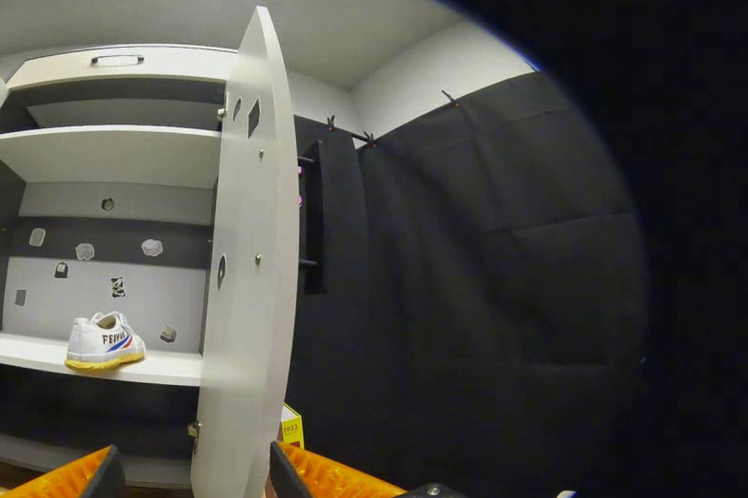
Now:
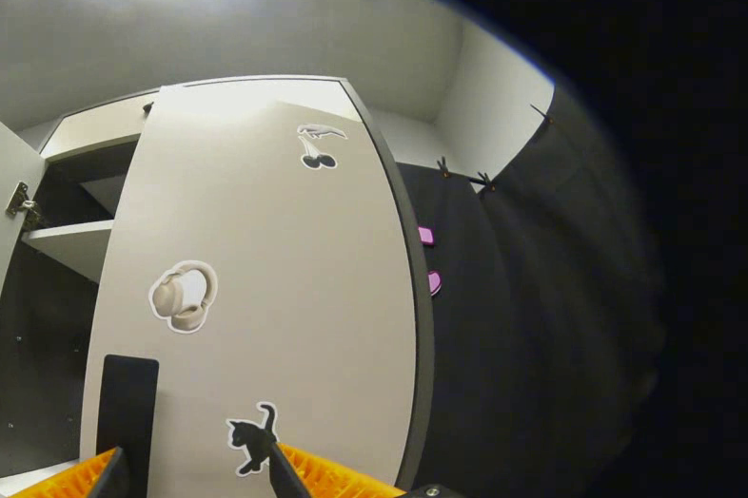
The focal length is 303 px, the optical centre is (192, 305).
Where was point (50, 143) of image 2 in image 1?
[14, 77]
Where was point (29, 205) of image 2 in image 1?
out of view
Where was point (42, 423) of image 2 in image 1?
out of view
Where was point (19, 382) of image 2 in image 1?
out of view
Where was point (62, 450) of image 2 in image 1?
out of view
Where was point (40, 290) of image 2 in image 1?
out of view
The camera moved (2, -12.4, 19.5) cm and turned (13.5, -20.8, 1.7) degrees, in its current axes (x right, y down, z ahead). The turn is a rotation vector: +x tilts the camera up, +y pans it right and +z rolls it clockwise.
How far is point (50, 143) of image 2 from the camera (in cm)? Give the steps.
Match in image 1: (14, 77)
Lens distortion: too large to triangulate
Estimated depth ≈ 41.0 cm
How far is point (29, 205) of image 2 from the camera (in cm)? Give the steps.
Match in image 1: out of view, so can't triangulate
Estimated depth ≈ 38.2 cm
